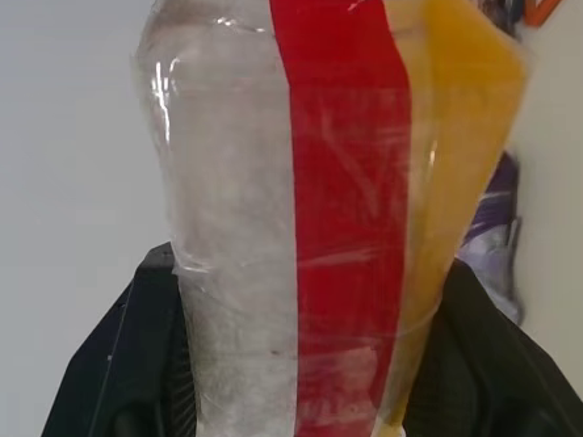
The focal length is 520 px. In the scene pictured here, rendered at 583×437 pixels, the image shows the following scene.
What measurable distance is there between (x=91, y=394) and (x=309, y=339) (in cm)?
2.8

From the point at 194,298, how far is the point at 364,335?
0.02 metres

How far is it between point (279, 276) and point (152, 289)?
1.9 cm

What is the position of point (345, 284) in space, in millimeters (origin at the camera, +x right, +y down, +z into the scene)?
(7, 8, 65)

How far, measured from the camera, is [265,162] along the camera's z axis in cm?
6.1

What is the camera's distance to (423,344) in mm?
74

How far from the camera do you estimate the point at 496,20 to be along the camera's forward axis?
0.55m

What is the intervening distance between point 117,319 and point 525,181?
0.48 meters

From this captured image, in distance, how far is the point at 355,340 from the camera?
0.227 feet

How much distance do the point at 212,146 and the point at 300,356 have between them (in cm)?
3.1

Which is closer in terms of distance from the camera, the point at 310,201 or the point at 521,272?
the point at 310,201

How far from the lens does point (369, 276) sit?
0.07 meters

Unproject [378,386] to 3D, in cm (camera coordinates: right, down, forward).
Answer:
(1.2, 2.4, 7.5)

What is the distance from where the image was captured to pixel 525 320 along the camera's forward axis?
451 millimetres

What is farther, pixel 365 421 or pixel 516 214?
pixel 516 214

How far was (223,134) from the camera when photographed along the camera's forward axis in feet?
0.20

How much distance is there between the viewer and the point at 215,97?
6.0 centimetres

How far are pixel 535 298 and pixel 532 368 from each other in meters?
0.42

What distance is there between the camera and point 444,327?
0.226 feet

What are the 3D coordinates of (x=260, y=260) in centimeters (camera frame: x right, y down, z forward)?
(-0.4, 0.5, 6.5)
